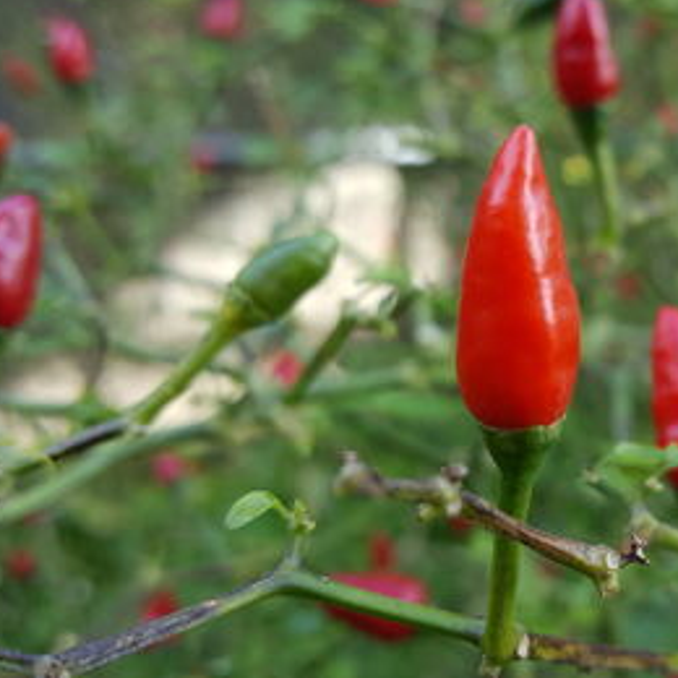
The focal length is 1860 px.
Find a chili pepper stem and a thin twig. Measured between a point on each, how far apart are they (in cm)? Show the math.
Chili pepper stem: pixel (507, 551), depth ≈ 15.0 cm
Thin twig: pixel (491, 520), depth ≈ 14.2 cm
Difference in the image plane ≈ 0.4 cm
Depth difference = 15.0 - 14.2 = 0.8 cm
Distance = sqrt(difference in the image plane^2 + depth difference^2) = sqrt(0.4^2 + 0.8^2) = 0.9 cm
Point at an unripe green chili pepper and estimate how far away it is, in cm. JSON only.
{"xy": [249, 309], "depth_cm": 17.4}
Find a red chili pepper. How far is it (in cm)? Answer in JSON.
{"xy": [517, 298], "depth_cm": 15.0}
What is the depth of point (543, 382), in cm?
15.1
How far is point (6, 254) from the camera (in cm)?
18.8
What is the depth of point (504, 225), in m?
0.150
